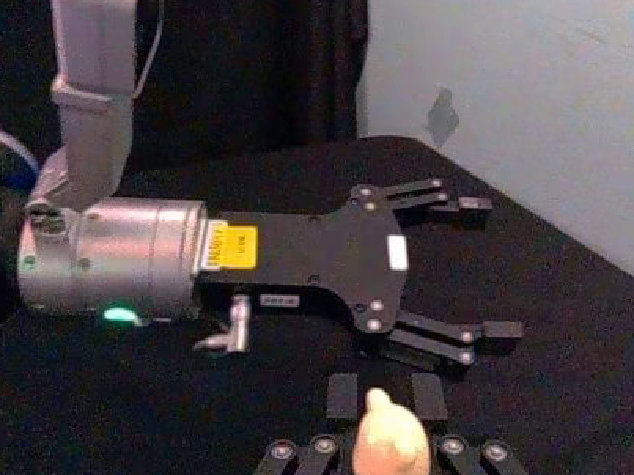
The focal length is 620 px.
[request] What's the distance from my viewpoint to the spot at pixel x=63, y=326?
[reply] approximately 463 mm
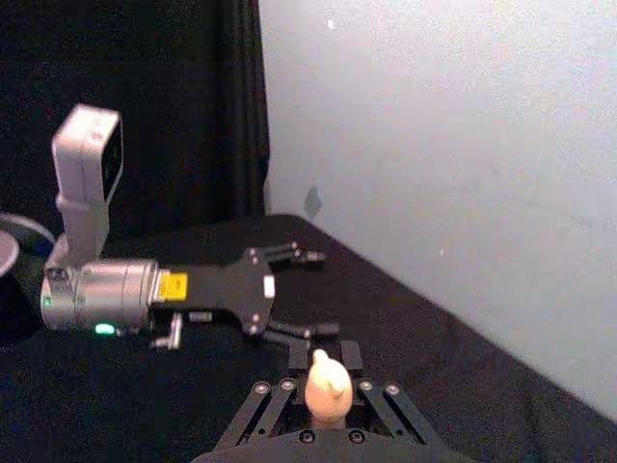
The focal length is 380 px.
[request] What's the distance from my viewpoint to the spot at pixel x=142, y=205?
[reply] approximately 856 mm
